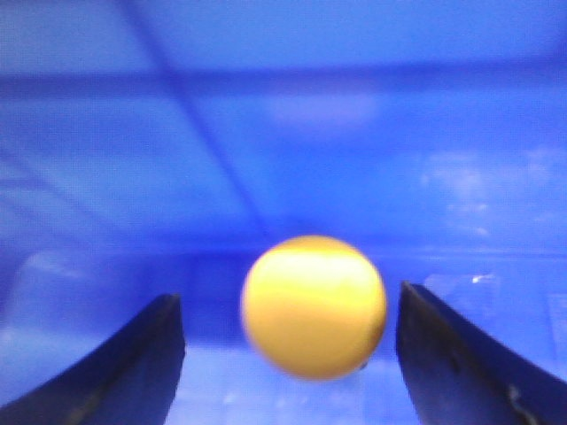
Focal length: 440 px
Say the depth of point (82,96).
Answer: 9.9 centimetres.
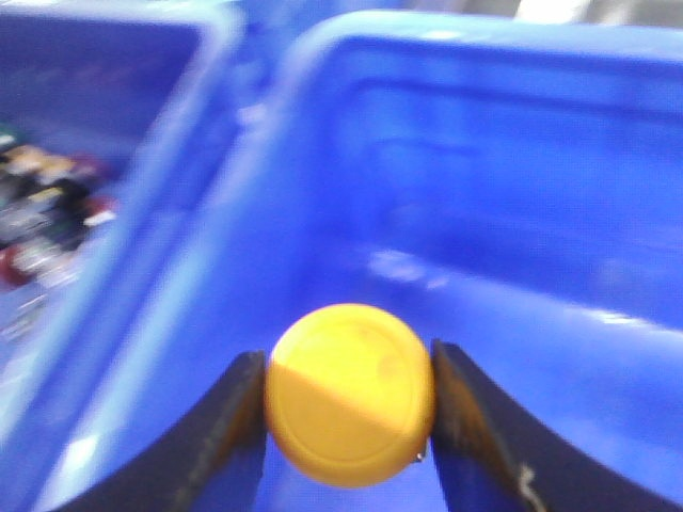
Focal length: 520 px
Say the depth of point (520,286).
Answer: 33.5 centimetres.
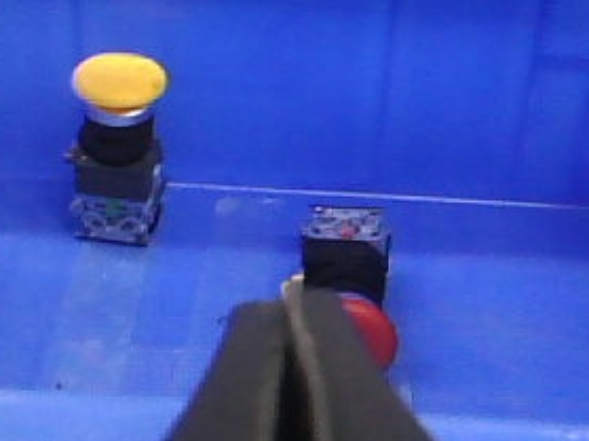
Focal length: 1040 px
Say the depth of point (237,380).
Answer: 9.5 centimetres.
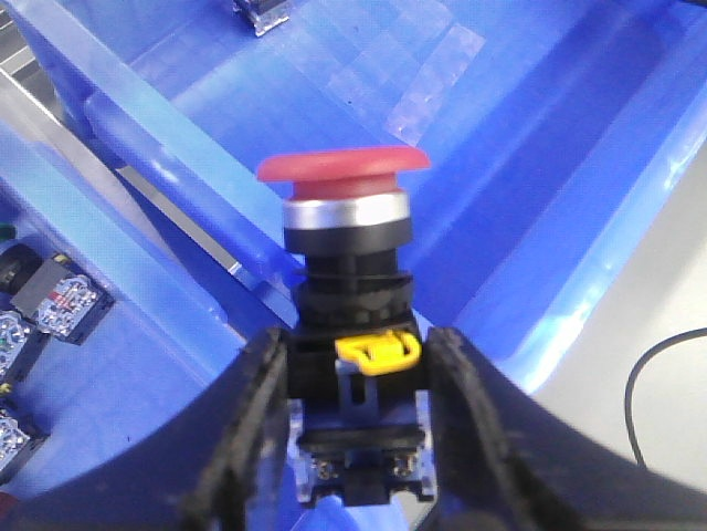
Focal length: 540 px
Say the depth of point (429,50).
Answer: 45.3 centimetres.
